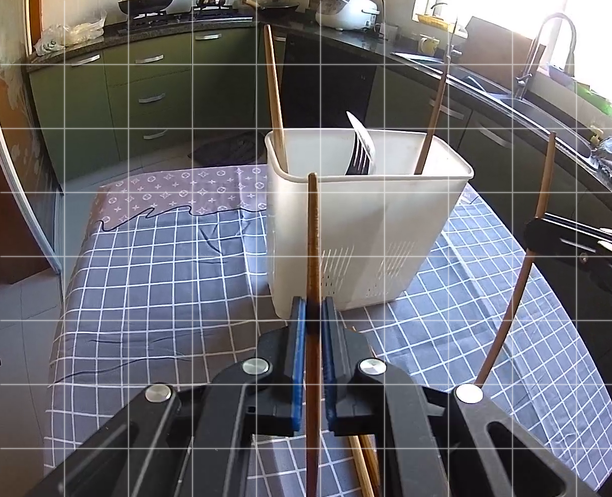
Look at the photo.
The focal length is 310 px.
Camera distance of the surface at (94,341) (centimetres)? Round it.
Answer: 23 centimetres.
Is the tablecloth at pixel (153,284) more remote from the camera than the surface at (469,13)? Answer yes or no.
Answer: No.
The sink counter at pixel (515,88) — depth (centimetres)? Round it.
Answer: 88 centimetres.
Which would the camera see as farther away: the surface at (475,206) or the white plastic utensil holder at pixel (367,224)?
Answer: The surface at (475,206).
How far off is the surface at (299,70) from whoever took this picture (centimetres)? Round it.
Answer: 130 centimetres.
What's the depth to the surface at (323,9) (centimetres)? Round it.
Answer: 126 centimetres.
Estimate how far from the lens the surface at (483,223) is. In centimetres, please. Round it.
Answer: 42 centimetres.
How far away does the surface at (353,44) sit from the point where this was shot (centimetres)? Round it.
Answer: 100 centimetres.
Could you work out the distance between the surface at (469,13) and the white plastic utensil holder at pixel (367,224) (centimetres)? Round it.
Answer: 159 centimetres.
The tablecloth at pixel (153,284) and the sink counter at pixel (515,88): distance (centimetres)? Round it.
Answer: 131 centimetres.
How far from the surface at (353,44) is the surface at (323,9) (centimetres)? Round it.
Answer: 54 centimetres.
